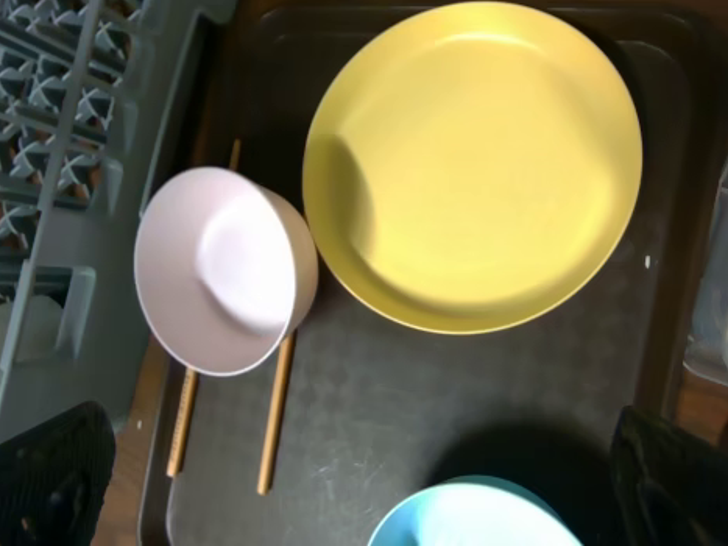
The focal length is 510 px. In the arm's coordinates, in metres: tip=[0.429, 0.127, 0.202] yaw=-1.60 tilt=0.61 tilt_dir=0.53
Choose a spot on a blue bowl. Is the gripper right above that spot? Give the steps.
Blue bowl: at (476, 509)
Going straight down, the gripper lands at: (483, 353)
Error right in the picture ≈ -0.003 m
Error up in the picture ≈ -0.082 m
Picture right, in the arm's axes = (cos(yaw), sin(yaw)) = (cos(-1.60), sin(-1.60)) = (-0.029, -1.000)
Picture up, in the arm's axes = (-sin(yaw), cos(yaw)) = (1.000, -0.029)
Move = error right * picture right + error up * picture up = -0.003 * (-0.029, -1.000) + (-0.082) * (1.000, -0.029) = (-0.082, 0.005) m
Goal = tip + move = (0.429, 0.127) + (-0.082, 0.005) = (0.347, 0.132) m
Distance to move = sqrt((-0.082)^2 + 0.005^2) = 0.082 m
Lined up (within 0.02 m)? 0.082 >= 0.02, so no
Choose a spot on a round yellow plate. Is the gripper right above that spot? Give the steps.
Round yellow plate: at (473, 153)
Going straight down, the gripper lands at: (483, 353)
Error right in the picture ≈ -0.003 m
Error up in the picture ≈ 0.115 m
Picture right, in the arm's axes = (cos(yaw), sin(yaw)) = (cos(-1.60), sin(-1.60)) = (-0.029, -1.000)
Picture up, in the arm's axes = (-sin(yaw), cos(yaw)) = (1.000, -0.029)
Move = error right * picture right + error up * picture up = -0.003 * (-0.029, -1.000) + 0.115 * (1.000, -0.029) = (0.115, 0.000) m
Goal = tip + move = (0.429, 0.127) + (0.115, 0.000) = (0.544, 0.127) m
Distance to move = sqrt(0.115^2 + 0.000^2) = 0.115 m
Lined up (within 0.02 m)? 0.115 >= 0.02, so no
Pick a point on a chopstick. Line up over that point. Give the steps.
Chopstick: at (184, 412)
Going straight down, the gripper lands at: (483, 353)
Error right in the picture ≈ -0.205 m
Error up in the picture ≈ -0.049 m
Picture right, in the arm's axes = (cos(yaw), sin(yaw)) = (cos(-1.60), sin(-1.60)) = (-0.029, -1.000)
Picture up, in the arm's axes = (-sin(yaw), cos(yaw)) = (1.000, -0.029)
Move = error right * picture right + error up * picture up = -0.205 * (-0.029, -1.000) + (-0.049) * (1.000, -0.029) = (-0.043, 0.206) m
Goal = tip + move = (0.429, 0.127) + (-0.043, 0.206) = (0.386, 0.333) m
Distance to move = sqrt((-0.043)^2 + 0.206^2) = 0.210 m
Lined up before moving (within 0.02 m)? 0.210 >= 0.02, so no
